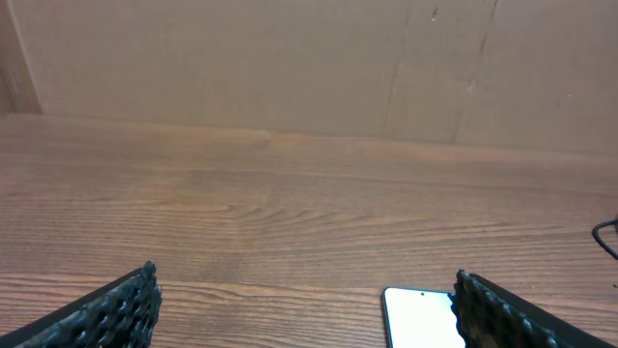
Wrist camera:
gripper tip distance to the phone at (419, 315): 0.230 m
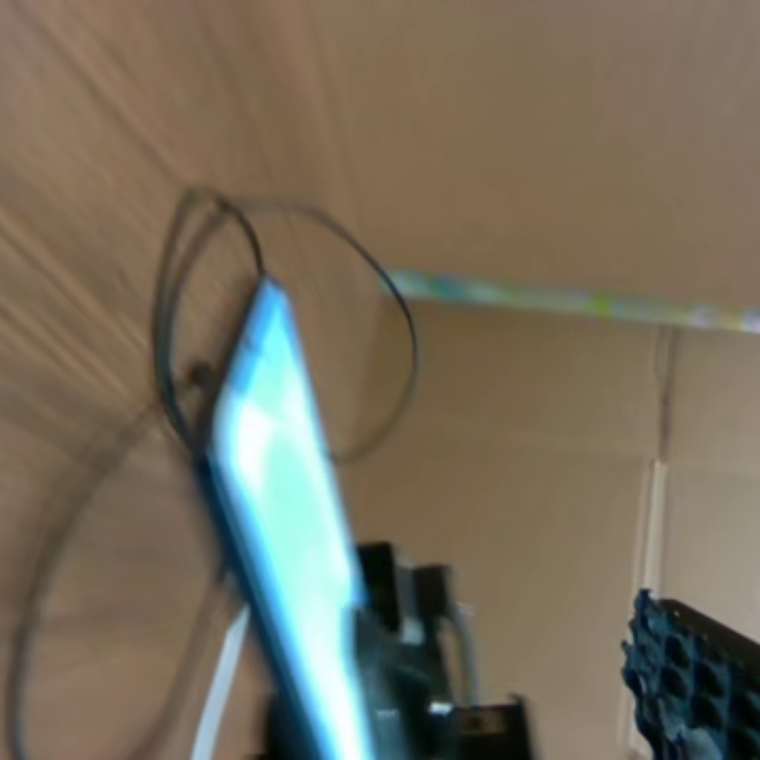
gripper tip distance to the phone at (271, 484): 0.053 m
